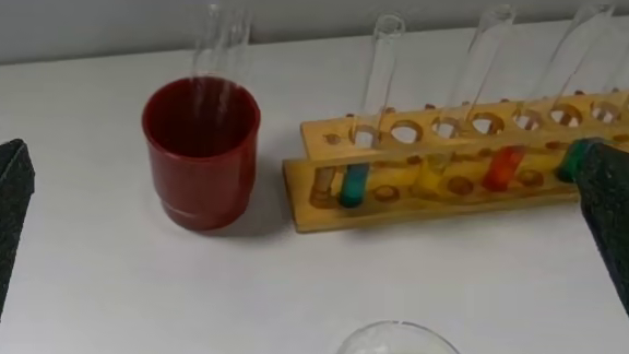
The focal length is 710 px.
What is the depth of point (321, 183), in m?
0.506
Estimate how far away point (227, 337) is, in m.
0.474
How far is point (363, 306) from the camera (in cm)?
48.8
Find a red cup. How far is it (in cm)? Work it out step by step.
Location: (203, 137)
Endpoints: (201, 78), (201, 229)
Size in the image = 229 − 78 = 151 px
Physical size ≈ 11.0 cm
Distance from the camera = focal length × physical size / size in the image = 710 × 11.0 / 151 = 51.7 cm
